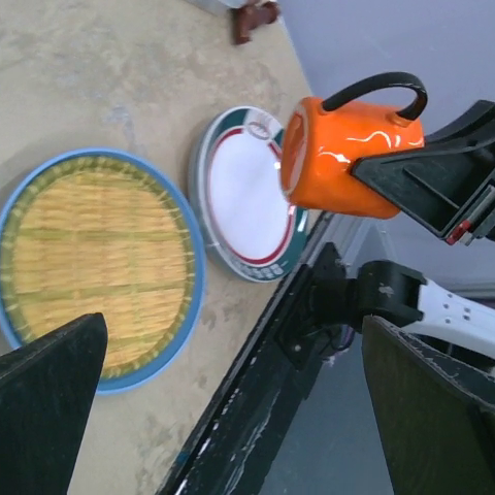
Which side of the mug do I put my fingers on to slide it farther from the gripper, right or left, in the camera view? Left
Starting from the middle of the photo, should the arm slide right or left to avoid the mug? Left
